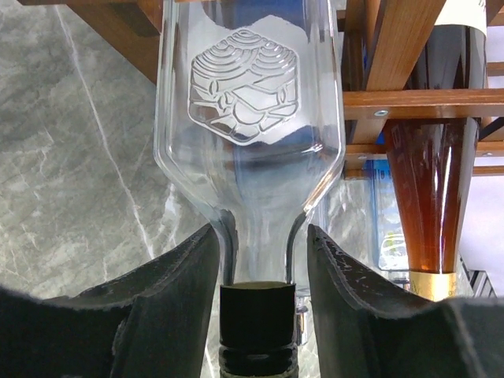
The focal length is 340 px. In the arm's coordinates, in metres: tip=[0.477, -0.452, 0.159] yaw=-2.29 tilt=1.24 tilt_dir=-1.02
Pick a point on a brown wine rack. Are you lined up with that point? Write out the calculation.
Brown wine rack: pixel (386, 27)
Spot straight below the gripper: (152, 247)
Gap right in the image ≈ 0.007 m
Gap up in the image ≈ 0.070 m
Image right, in the arm's axes = (cos(yaw), sin(yaw)) = (cos(-2.29), sin(-2.29)) = (-0.659, -0.752)
Image up, in the arm's axes = (-sin(yaw), cos(yaw)) = (0.752, -0.659)
Move = gap right × image right + gap up × image up = 0.007 × (-0.659, -0.752) + 0.070 × (0.752, -0.659) = (0.048, -0.051) m
New position = tip + move = (0.477, -0.452) + (0.048, -0.051) = (0.525, -0.503) m
Distance to move = √(0.048² + (-0.051)²) = 0.070 m
Lined up (within 0.02 m)? 0.070 ≥ 0.02, so no
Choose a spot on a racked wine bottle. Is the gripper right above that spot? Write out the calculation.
Racked wine bottle: pixel (430, 145)
Spot straight below the gripper: (152, 247)
Gap right in the image ≈ 0.118 m
Gap up in the image ≈ 0.063 m
Image right, in the arm's axes = (cos(yaw), sin(yaw)) = (cos(-2.29), sin(-2.29)) = (-0.659, -0.752)
Image up, in the arm's axes = (-sin(yaw), cos(yaw)) = (0.752, -0.659)
Move = gap right × image right + gap up × image up = 0.118 × (-0.659, -0.752) + 0.063 × (0.752, -0.659) = (-0.030, -0.130) m
New position = tip + move = (0.477, -0.452) + (-0.030, -0.130) = (0.447, -0.582) m
Distance to move = √((-0.030)² + (-0.130)²) = 0.133 m
Lined up (within 0.02 m)? 0.133 ≥ 0.02, so no
